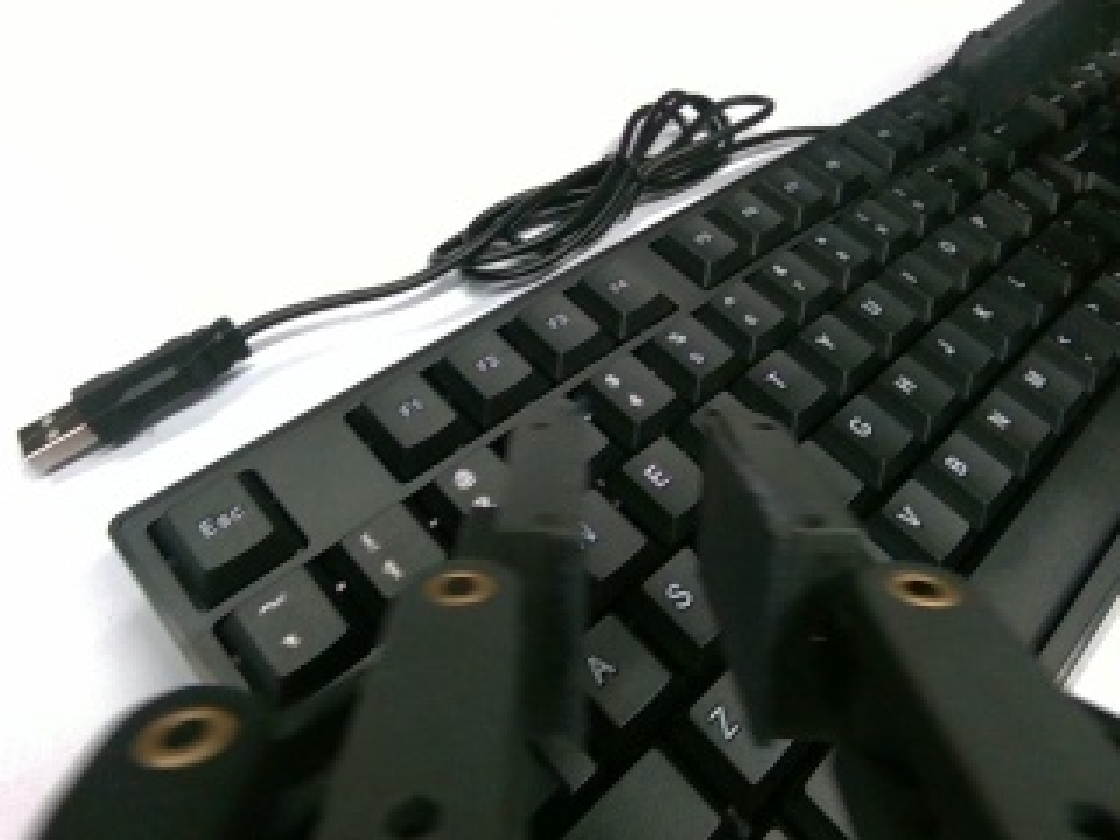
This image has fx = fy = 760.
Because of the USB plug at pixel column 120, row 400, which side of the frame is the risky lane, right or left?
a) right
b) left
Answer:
b
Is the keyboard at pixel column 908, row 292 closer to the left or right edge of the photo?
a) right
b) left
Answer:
a
